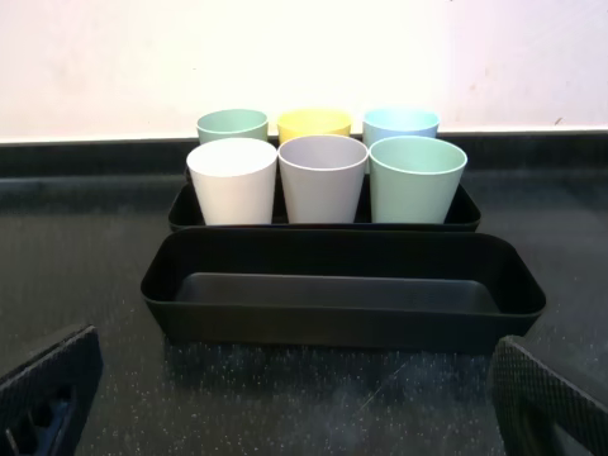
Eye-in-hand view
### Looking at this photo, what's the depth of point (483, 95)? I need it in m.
0.466 metres

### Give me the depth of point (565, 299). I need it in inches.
12.7 inches

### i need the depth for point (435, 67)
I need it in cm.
44.8 centimetres

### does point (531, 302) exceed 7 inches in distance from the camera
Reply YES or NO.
YES

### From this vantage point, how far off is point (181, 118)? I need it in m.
0.470 metres

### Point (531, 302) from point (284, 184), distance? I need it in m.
0.197 metres

